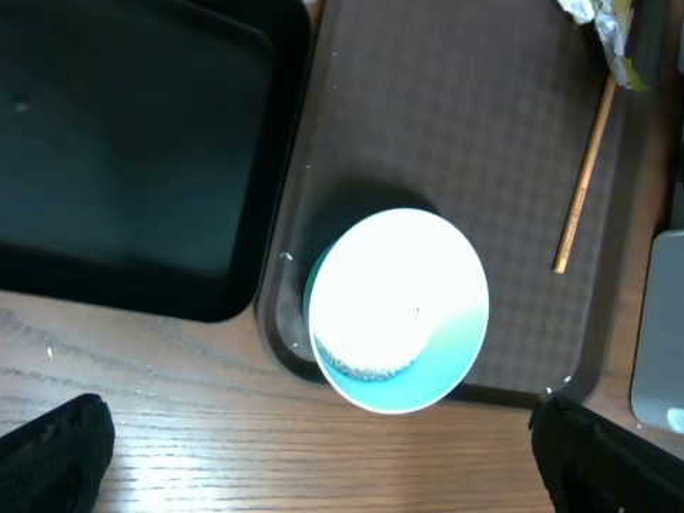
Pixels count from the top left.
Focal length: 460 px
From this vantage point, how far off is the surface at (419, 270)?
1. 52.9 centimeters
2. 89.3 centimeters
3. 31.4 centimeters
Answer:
3.
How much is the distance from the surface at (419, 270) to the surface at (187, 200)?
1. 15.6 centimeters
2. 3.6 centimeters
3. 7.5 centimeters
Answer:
1.
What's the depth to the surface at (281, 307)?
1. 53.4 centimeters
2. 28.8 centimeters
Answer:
2.
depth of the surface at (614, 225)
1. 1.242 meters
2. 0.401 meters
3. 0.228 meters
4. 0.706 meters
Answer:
2.
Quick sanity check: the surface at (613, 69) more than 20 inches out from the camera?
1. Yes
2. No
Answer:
2.
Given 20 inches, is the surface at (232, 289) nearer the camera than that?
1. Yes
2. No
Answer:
1.
